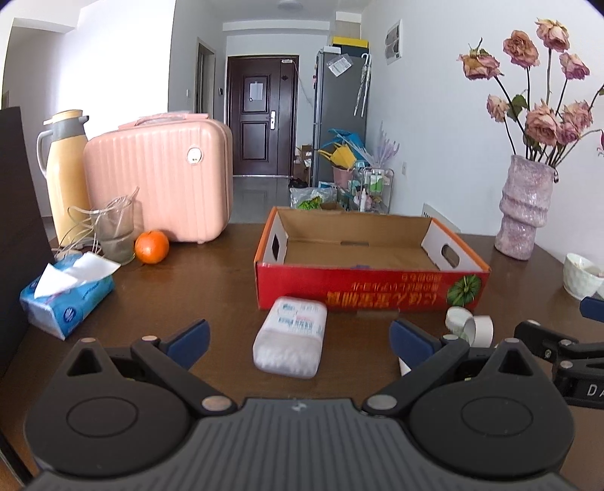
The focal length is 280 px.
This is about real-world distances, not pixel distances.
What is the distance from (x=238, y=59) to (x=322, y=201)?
3111 millimetres

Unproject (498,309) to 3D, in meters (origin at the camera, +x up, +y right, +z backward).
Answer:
(-0.093, 0.316, -0.364)

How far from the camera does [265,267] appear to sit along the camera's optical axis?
0.33 m

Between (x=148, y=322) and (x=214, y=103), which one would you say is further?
(x=214, y=103)

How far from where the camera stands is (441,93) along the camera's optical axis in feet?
3.97

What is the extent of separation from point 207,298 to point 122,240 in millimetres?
211

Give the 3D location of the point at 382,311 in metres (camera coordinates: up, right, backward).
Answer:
(-0.081, 0.110, -0.367)

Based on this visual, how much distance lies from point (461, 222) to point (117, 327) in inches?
50.95

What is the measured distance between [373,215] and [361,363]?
1.058 feet

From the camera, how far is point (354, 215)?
20.97 inches

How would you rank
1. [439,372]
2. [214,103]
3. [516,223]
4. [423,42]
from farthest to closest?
[214,103] > [423,42] > [516,223] > [439,372]

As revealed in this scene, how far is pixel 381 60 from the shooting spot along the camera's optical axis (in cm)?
208.4

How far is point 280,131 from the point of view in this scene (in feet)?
14.23

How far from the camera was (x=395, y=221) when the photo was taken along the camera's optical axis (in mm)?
536

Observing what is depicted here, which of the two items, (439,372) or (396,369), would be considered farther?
(396,369)

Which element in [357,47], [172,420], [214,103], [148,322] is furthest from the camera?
[214,103]

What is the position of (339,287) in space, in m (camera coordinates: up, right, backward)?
(-0.043, 0.047, -0.340)

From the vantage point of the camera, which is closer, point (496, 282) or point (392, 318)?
point (392, 318)

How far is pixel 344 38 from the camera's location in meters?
2.46

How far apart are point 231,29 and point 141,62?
7.183 ft

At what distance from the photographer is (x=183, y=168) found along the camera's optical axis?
0.45m

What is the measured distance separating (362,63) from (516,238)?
273.1cm

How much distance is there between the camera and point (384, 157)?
2.20 m
